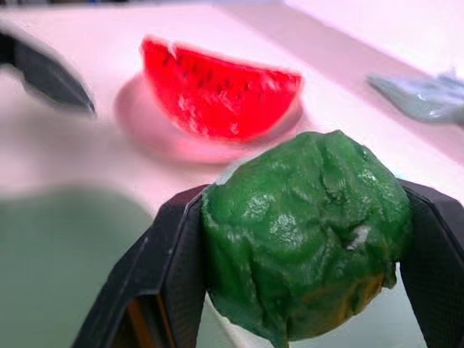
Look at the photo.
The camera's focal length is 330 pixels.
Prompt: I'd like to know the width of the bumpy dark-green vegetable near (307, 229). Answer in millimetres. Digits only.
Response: 55

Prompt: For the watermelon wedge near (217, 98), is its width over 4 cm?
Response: Yes

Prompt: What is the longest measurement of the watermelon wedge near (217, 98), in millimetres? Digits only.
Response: 142

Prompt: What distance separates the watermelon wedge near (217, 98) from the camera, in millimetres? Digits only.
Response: 326

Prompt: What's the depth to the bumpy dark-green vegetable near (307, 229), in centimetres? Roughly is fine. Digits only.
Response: 7

